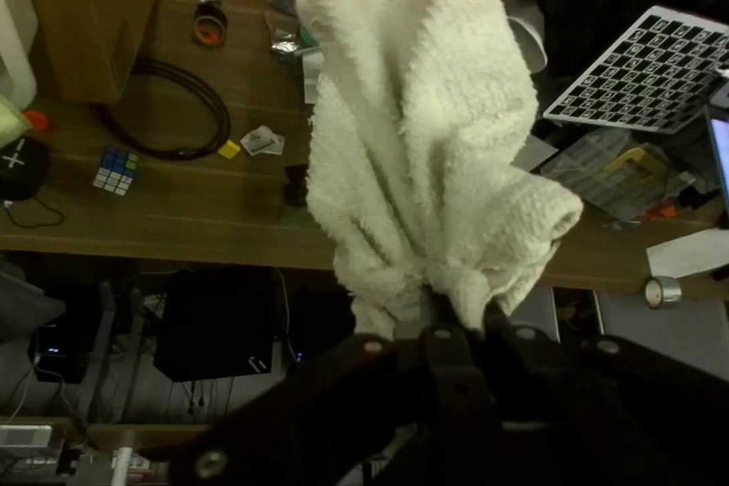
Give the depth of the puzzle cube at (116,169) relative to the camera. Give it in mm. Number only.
892
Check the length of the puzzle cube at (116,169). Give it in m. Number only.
0.083
